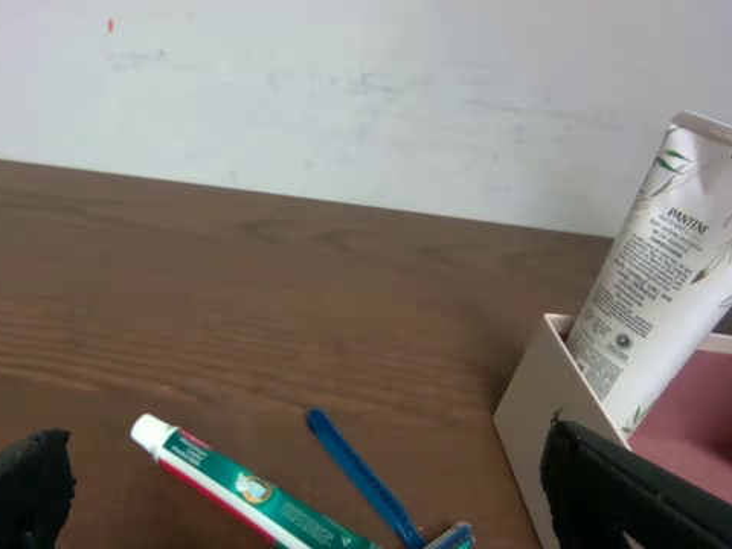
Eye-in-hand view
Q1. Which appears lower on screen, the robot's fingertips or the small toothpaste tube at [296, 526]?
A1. The small toothpaste tube at [296, 526].

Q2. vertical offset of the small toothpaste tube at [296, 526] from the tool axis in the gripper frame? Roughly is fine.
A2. Down 0.15 m.

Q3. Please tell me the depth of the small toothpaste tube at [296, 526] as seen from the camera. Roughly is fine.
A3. 0.24 m.

